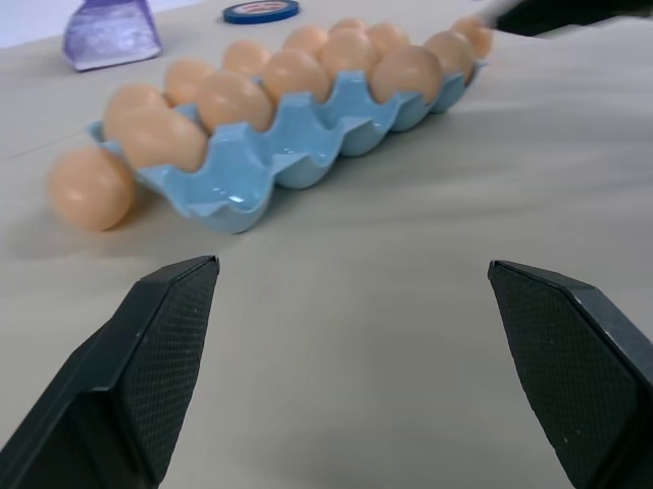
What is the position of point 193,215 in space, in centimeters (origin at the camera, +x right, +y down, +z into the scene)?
(-5.9, -1.3, 17.9)

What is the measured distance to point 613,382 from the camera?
61 mm

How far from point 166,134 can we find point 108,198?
1.69 inches

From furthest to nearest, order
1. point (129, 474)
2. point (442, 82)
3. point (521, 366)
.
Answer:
1. point (442, 82)
2. point (521, 366)
3. point (129, 474)

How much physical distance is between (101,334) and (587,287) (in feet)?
0.280

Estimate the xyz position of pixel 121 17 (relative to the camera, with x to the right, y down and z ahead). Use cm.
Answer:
(-23.7, -26.5, 46.3)

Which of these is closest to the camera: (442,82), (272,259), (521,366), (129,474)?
(129,474)

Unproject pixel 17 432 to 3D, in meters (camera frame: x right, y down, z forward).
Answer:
(-0.041, 0.025, 0.053)

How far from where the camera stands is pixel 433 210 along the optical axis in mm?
203

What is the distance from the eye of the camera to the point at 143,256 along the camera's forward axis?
191mm

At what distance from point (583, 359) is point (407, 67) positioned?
0.223 metres

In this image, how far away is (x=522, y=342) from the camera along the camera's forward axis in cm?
8.7

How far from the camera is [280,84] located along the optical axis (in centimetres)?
23.9

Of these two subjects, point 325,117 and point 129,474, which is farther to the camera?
point 325,117

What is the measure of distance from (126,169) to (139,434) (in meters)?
0.180

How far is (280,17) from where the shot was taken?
576 mm

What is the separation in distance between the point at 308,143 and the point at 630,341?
185 millimetres

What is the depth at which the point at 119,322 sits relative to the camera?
0.066 m

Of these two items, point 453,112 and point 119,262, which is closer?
point 119,262

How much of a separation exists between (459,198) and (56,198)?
203mm

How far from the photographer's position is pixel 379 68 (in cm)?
25.9

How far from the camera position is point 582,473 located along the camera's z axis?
0.067m

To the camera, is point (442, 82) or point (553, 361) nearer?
point (553, 361)
